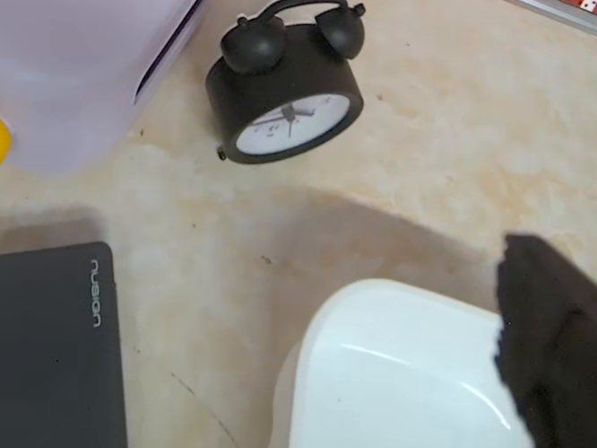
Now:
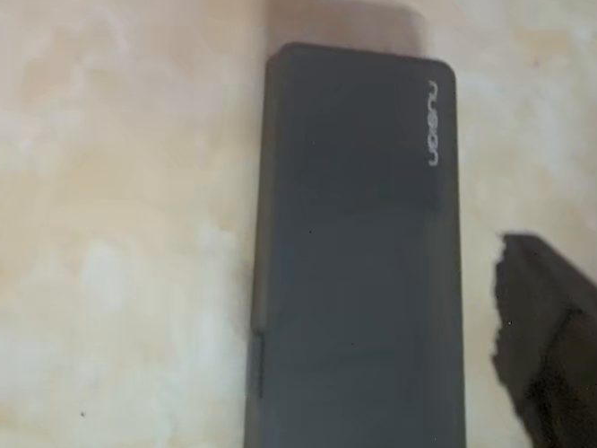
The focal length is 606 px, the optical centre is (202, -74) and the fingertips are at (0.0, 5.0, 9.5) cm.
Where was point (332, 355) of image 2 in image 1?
out of view
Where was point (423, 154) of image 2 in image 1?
[89, 320]
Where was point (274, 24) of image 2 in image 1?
out of view
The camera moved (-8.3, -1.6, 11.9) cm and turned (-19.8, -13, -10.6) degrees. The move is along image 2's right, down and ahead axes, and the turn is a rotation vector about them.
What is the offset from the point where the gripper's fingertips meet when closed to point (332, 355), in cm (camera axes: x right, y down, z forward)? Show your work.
Match in image 1: out of view, so can't triangulate
Estimated depth ≈ 19.6 cm
Right of the camera ≈ 4.2 cm
Down from the camera ≈ 13.0 cm
From the fingertips = (right, down, depth) - fingertips = (4.2, 13.0, 19.6) - (0.0, 5.0, 9.5) = (4.2, 8.0, 10.1) cm
Would the fingertips close on that exact spot? no
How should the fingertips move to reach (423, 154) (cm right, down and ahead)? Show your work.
Match in image 1: (89, 320)
Lens distortion: small
Without the rotation = (89, 320) rotated by (19.8, 13, 10.6) degrees = (192, 53)
Parallax in x = 192 - 423 = -231 px
Pixels from centre = 192 - 202 = -10 px
Depth = (focal length × move right - pixels from centre × move ahead) / parallax = (606 × (-8.3) - (-10) × 11.9) / (-231) = (-5029.8 - (-119)) / (-231) = -4910.8 / (-231) = 21.3 cm
Right of the camera ≈ 7.8 cm
Down from the camera ≈ 7.5 cm
From the fingertips = (right, down, depth) - fingertips = (7.8, 7.5, 21.3) - (0.0, 5.0, 9.5) = (7.8, 2.5, 11.8) cm
Would the fingertips close on that exact spot? no
